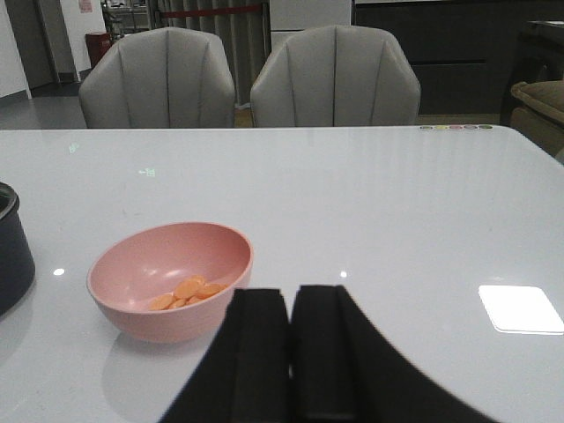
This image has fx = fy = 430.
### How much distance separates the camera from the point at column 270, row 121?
About 120.7 cm.

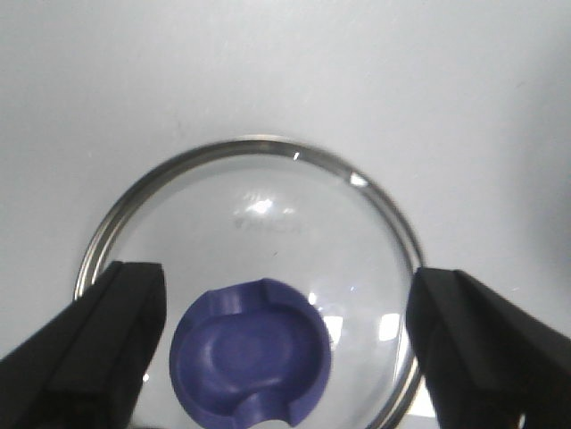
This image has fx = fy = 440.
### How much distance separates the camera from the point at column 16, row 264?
About 21.2 cm.

